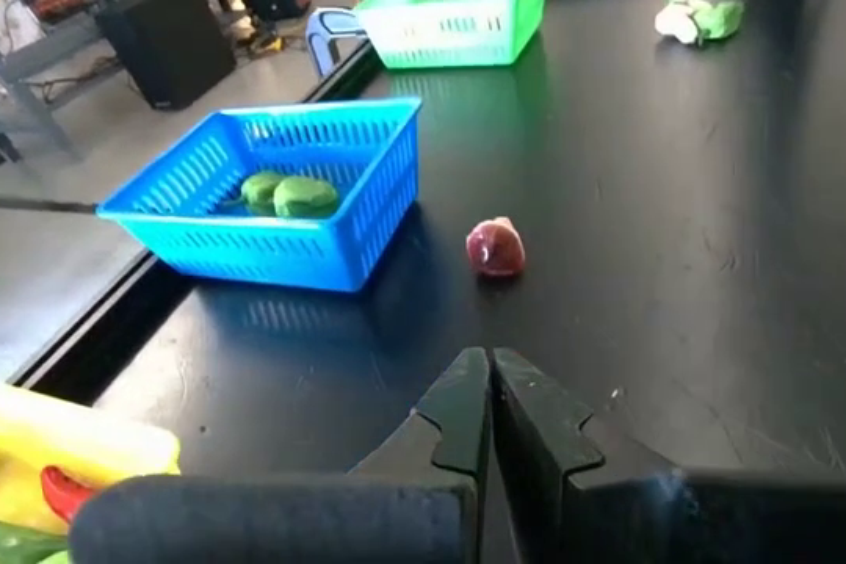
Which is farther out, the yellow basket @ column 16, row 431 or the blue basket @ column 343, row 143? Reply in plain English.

My answer is the blue basket.

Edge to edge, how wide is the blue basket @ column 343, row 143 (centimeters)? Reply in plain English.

Around 16.5 centimetres, I'd say.

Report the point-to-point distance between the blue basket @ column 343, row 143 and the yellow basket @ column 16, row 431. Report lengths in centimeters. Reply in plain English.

Approximately 21.4 centimetres.

